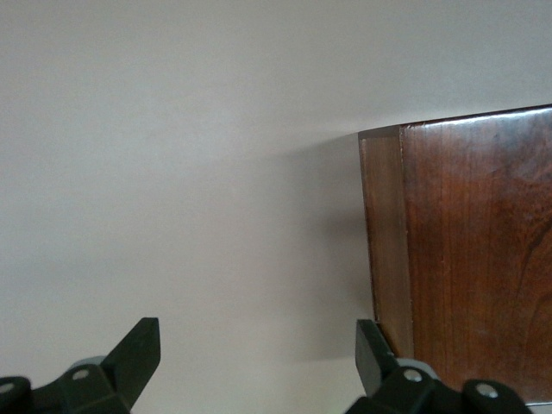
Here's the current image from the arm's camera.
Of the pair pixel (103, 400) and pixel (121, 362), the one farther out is pixel (121, 362).
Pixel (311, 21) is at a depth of 51.7 centimeters.
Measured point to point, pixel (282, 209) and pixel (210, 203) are 12.5 centimeters apart.
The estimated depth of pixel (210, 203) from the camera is 57.7 centimeters.
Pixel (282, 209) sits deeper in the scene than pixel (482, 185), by 22.8 centimeters.
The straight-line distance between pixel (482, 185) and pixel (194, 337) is 53.4 centimeters.
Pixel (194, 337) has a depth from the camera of 62.6 centimeters.
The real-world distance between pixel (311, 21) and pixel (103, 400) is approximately 55.6 centimeters.
